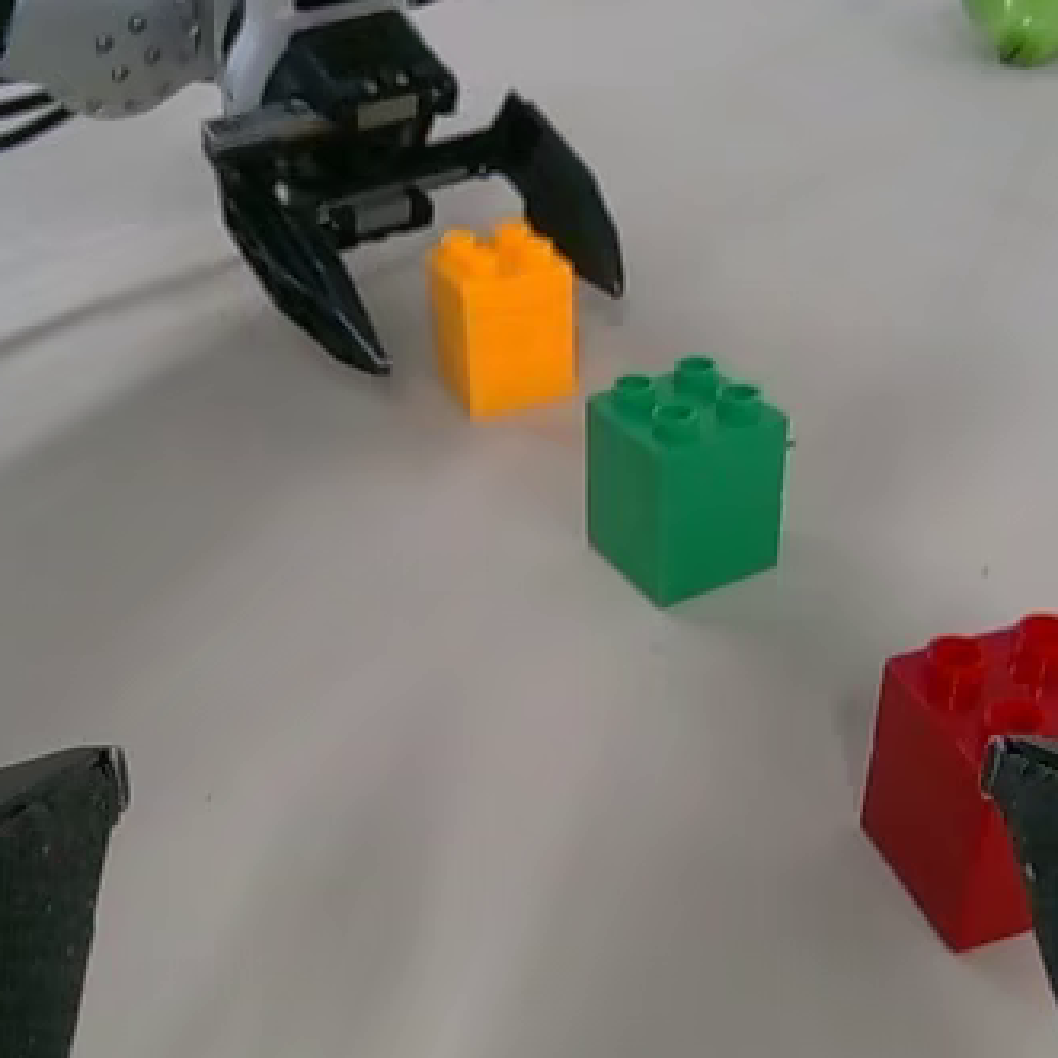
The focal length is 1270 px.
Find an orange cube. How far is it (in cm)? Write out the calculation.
Location: (503, 298)
Opposite edges: (495, 236), (517, 408)
Size in the image = sqrt((517 - 495)^2 + (408 - 236)^2) = 173 px
True size: about 4.6 cm
Distance from the camera = focal length * true size / size in the image = 1270 * 4.6 / 173 = 33.8 cm
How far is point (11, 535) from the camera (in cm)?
33.0
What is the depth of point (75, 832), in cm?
9.2
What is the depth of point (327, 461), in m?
0.347
